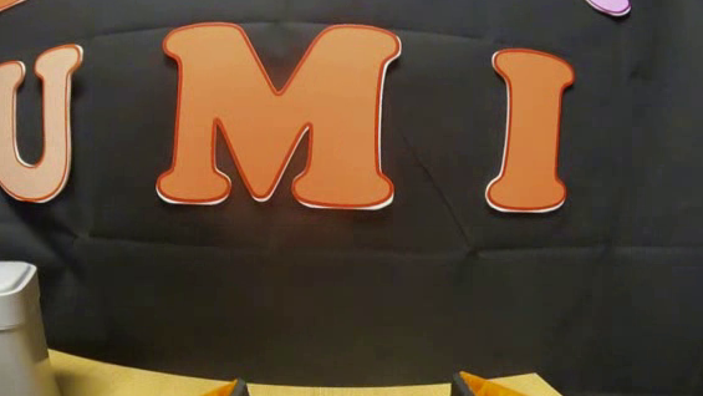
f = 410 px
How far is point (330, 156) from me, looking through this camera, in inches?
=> 24 inches.
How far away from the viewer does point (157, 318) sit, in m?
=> 0.61 metres.
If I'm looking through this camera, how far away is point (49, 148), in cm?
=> 52 centimetres.
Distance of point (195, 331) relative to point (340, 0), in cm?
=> 69 centimetres.
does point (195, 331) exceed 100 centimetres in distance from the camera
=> No.
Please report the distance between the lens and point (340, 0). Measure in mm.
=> 589 millimetres.
